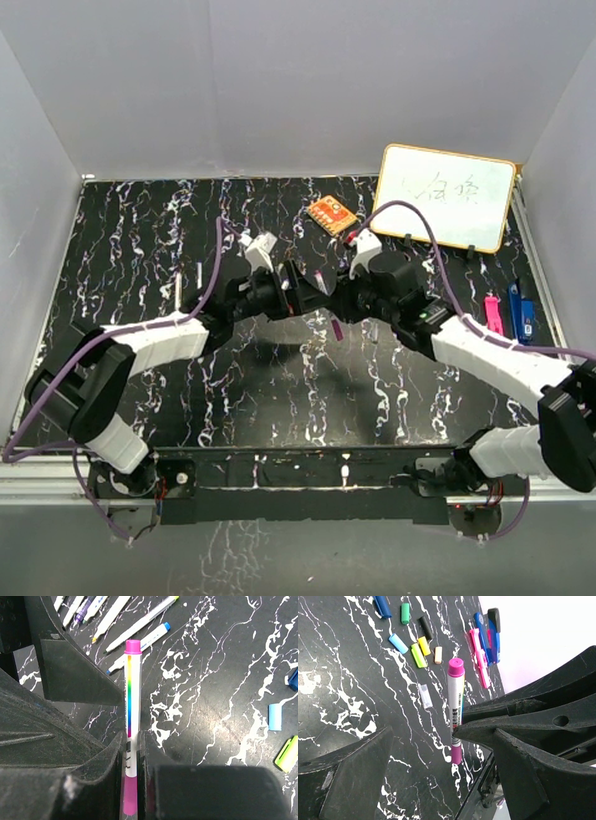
Depth comparison between the magenta-capped pen at (130, 689) and pixel (187, 618): which is farther?
a: pixel (187, 618)
b: the magenta-capped pen at (130, 689)
a: pixel (187, 618)

the camera and pixel (246, 719) more than 10 centimetres apart?
a: Yes
b: No
a: Yes

How far is pixel (126, 768) from where the picture was taken?
a: 15.4 centimetres
b: 27.1 centimetres
c: 47.5 centimetres
a: 15.4 centimetres

Give me the depth of pixel (260, 657).
a: 38.1 centimetres
b: 25.5 centimetres
b: 25.5 centimetres

